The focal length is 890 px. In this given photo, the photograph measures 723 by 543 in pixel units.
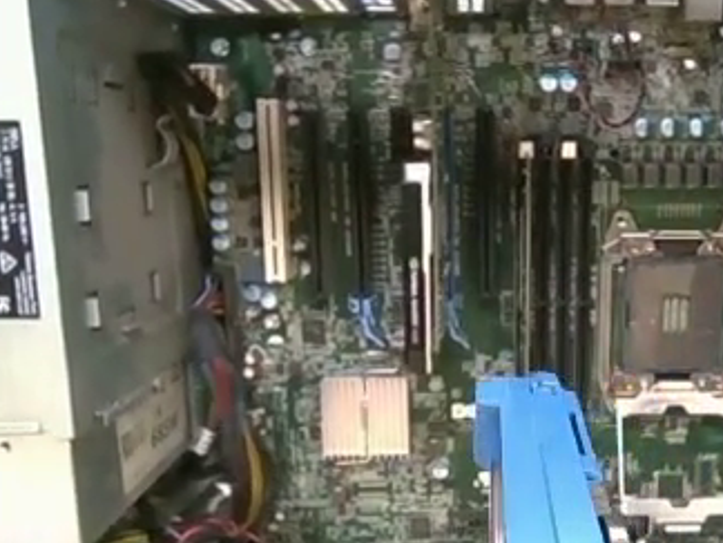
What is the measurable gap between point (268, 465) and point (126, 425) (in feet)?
0.240

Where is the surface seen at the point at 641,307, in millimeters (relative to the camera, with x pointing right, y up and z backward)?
(141, -18, -434)

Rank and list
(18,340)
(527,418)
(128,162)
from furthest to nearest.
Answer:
(128,162)
(18,340)
(527,418)

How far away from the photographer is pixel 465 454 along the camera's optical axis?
1.502 feet

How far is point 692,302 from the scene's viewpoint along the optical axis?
0.431 m

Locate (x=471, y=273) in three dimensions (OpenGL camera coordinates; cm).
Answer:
(5.6, -0.1, -44.4)

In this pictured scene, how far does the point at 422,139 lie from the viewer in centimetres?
38.0

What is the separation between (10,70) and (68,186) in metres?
0.041

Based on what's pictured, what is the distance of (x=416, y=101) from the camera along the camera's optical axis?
43.9 centimetres

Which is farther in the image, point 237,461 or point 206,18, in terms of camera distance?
point 206,18

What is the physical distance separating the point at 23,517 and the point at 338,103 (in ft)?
0.765

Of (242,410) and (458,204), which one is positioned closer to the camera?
(242,410)

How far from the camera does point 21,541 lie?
1.073ft

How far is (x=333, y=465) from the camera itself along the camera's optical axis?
0.466m

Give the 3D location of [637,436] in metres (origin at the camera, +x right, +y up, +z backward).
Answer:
(0.144, -0.086, -0.443)

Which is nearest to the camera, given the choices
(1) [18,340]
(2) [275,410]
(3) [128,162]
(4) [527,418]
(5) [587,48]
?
(4) [527,418]

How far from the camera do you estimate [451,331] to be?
1.472ft

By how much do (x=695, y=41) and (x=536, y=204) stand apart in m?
0.108

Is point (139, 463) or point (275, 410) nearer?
point (139, 463)

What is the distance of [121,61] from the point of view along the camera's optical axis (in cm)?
37.3

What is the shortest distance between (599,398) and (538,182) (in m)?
0.115

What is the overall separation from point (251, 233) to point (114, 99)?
0.109 m

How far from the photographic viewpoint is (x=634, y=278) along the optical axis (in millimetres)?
432
